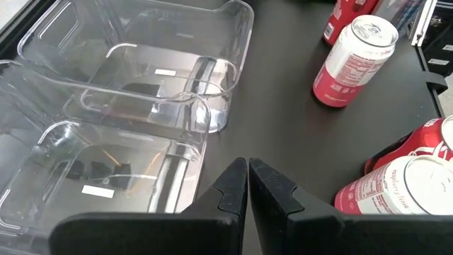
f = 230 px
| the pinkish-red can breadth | 6.4 cm |
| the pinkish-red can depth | 28.0 cm |
